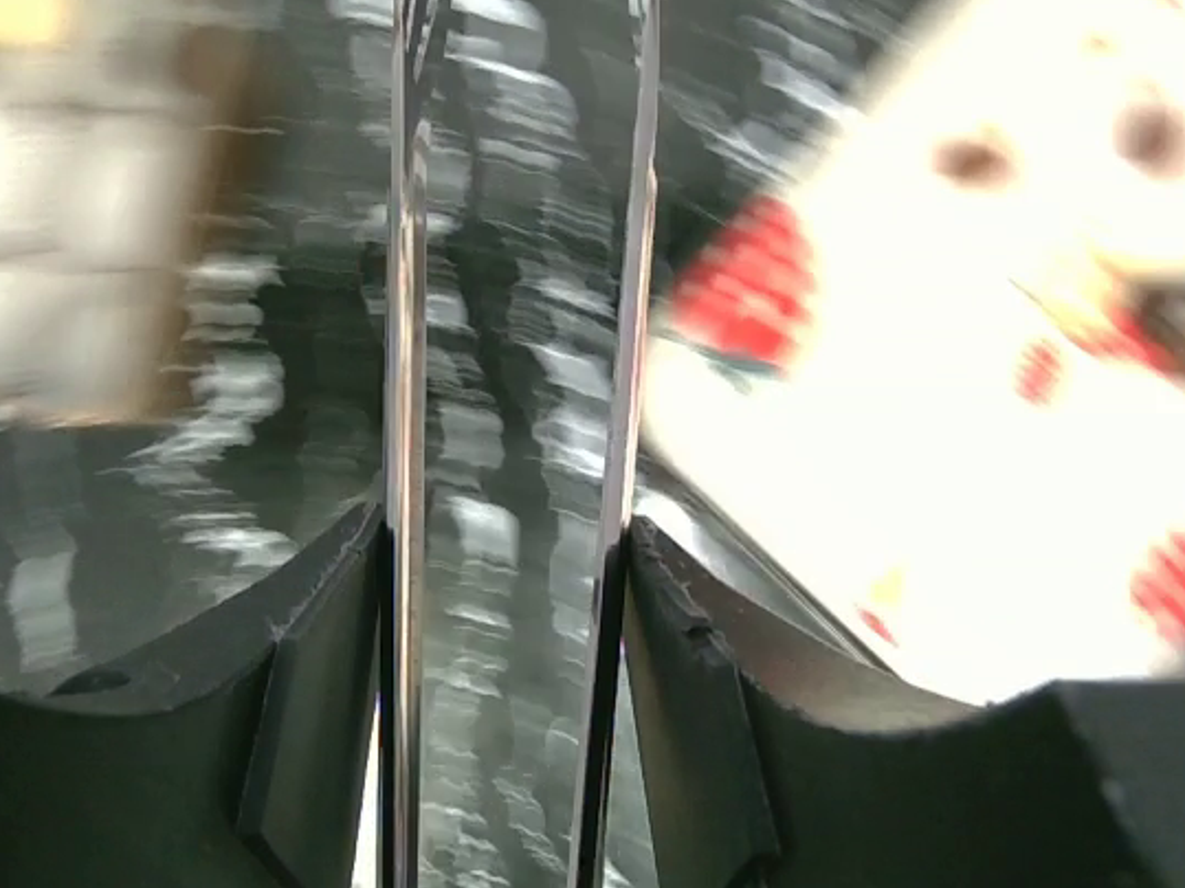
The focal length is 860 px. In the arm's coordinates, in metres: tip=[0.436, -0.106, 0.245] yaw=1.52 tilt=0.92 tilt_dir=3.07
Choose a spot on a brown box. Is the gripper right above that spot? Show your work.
Brown box: pixel (27, 89)
Spot straight below the gripper: (500, 495)
Gap right in the picture ≈ -0.198 m
Gap up in the picture ≈ 0.166 m
Picture right, in the arm's axes = (cos(yaw), sin(yaw)) = (cos(1.52), sin(1.52)) = (0.051, 0.999)
Picture up, in the arm's axes = (-sin(yaw), cos(yaw)) = (-0.999, 0.051)
Move = gap right × picture right + gap up × picture up = -0.198 × (0.051, 0.999) + 0.166 × (-0.999, 0.051) = (-0.176, -0.189) m
Target = tip + move = (0.436, -0.106) + (-0.176, -0.189) = (0.260, -0.295) m
Length of the move = √((-0.176)² + (-0.189)²) = 0.258 m
Lined up (within 0.02 m)? 0.258 ≥ 0.02, so no
